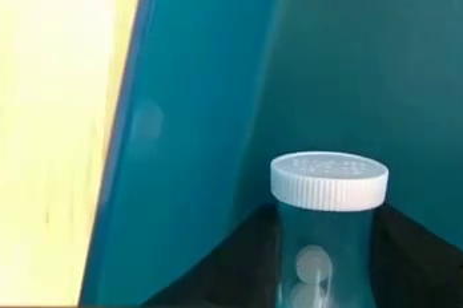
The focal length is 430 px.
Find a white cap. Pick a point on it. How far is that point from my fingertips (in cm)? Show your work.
Where the fingertips would meet: at (318, 219), depth ≈ 10.9 cm
White cap: at (321, 181), depth ≈ 8.3 cm
Ahead = object depth - fingertip depth = 8.3 - 10.9 = -2.6 cm
Right of the fingertips ≈ -0.2 cm
Down from the fingertips ≈ -1.2 cm
Total distance = √(ahead² + right² + down²) = √((-2.6)² + (-0.2)² + (-1.2)²) = 2.9 cm
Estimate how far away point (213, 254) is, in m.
0.075
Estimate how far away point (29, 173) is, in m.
0.108
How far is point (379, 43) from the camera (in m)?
0.106
